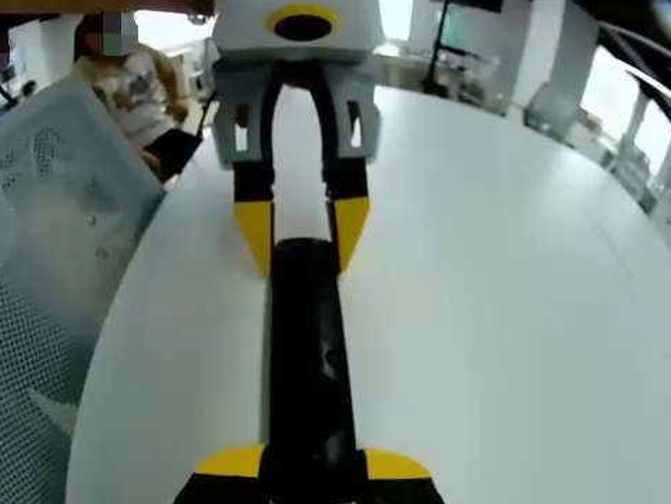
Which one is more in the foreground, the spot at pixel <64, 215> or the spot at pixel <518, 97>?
spot at pixel <64, 215>
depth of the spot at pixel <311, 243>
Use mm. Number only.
179
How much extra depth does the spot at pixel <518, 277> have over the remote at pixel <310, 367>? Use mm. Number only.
91
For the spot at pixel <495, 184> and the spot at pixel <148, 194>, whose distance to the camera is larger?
spot at pixel <495, 184>
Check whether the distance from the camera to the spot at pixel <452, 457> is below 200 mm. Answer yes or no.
yes
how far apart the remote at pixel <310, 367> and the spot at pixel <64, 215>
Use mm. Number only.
230
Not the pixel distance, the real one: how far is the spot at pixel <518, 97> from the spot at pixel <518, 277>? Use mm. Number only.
2740
